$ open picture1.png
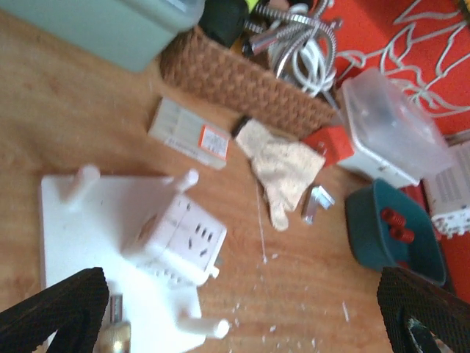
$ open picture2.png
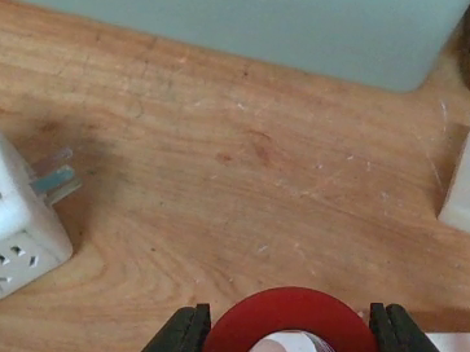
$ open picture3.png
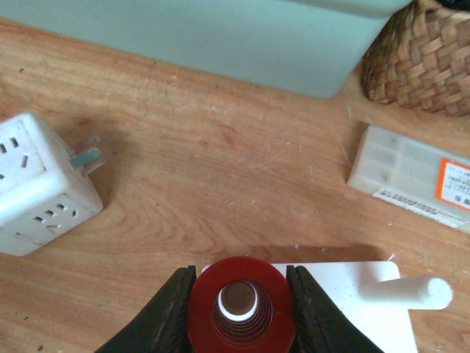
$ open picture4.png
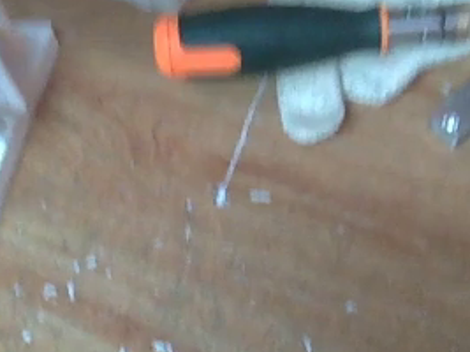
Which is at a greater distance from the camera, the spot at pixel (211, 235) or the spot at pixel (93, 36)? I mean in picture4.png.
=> spot at pixel (93, 36)
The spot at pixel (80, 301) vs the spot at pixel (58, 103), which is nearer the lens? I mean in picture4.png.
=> spot at pixel (80, 301)
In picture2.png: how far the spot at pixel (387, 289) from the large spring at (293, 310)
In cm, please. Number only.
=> 15.4
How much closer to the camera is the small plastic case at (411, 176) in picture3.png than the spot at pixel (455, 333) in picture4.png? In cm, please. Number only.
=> 9.2
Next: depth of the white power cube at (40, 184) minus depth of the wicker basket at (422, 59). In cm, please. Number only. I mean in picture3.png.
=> -4.7
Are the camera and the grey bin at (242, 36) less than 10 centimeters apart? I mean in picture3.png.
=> no
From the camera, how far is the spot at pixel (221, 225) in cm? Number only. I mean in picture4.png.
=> 32.7
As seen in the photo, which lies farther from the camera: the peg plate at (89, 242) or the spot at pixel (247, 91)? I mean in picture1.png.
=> spot at pixel (247, 91)
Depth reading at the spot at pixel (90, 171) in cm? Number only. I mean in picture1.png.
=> 18.7
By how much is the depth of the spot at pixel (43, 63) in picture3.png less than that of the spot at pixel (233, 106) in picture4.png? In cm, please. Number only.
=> 11.5
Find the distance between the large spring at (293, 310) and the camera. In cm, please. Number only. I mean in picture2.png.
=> 8.6
